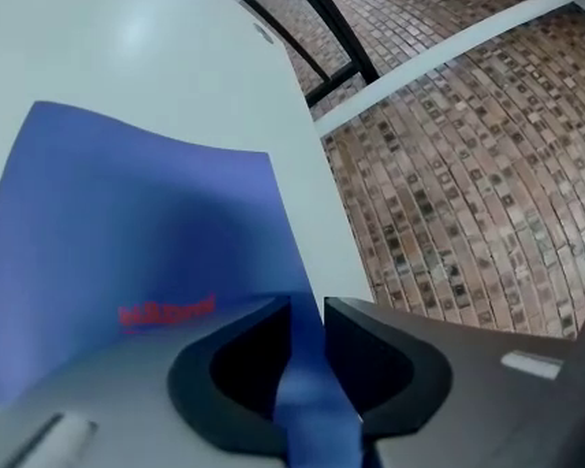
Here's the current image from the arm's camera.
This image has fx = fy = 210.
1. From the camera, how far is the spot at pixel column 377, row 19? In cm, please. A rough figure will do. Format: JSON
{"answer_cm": 90}
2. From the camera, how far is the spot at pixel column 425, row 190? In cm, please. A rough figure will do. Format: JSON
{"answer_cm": 76}
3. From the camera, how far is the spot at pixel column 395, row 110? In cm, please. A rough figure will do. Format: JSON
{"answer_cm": 84}
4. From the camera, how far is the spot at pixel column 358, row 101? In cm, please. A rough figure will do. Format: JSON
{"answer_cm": 81}
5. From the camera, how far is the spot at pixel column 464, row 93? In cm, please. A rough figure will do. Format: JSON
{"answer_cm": 62}
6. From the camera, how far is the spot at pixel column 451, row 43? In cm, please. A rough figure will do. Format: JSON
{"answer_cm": 50}
